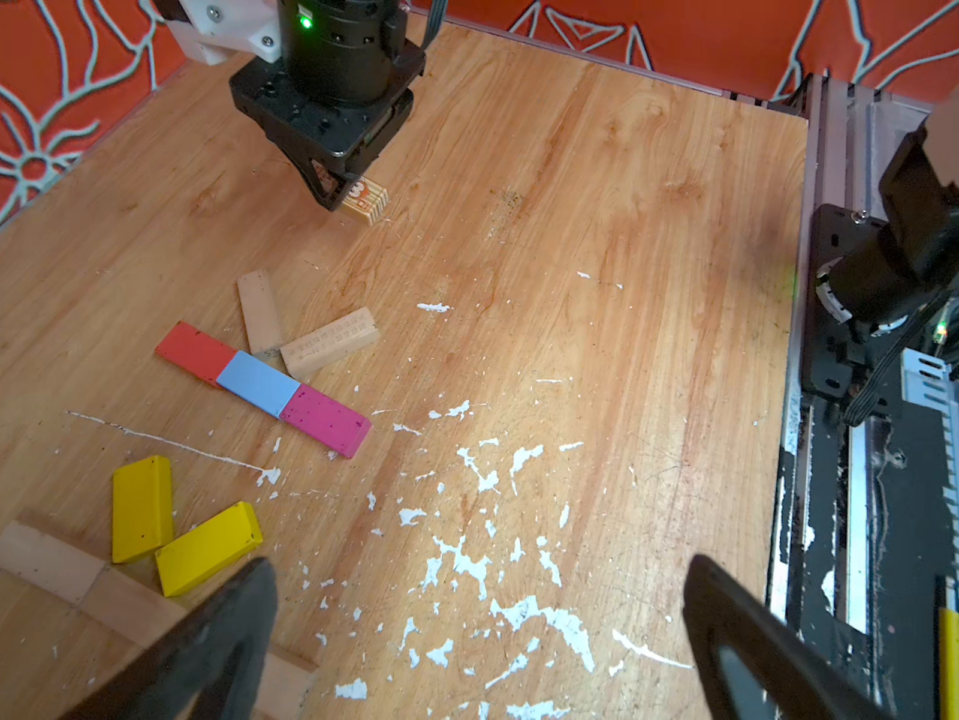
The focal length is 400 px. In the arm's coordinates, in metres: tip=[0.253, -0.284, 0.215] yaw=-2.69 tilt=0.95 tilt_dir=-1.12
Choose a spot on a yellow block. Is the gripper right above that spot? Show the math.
Yellow block: at (141, 507)
Where the gripper would land: (480, 574)
Error right in the picture ≈ -0.229 m
Error up in the picture ≈ 0.038 m
Picture right, in the arm's axes = (cos(yaw), sin(yaw)) = (cos(-2.69), sin(-2.69)) = (-0.900, -0.436)
Picture up, in the arm's axes = (-sin(yaw), cos(yaw)) = (0.436, -0.900)
Move = error right · picture right + error up · picture up = -0.229 · (-0.900, -0.436) + 0.038 · (0.436, -0.900) = (0.223, 0.066) m
New position = tip + move = (0.253, -0.284) + (0.223, 0.066) = (0.476, -0.218) m
Distance to move = √(0.223² + 0.066²) = 0.233 m
Lined up (within 0.02 m)? 0.233 ≥ 0.02, so no
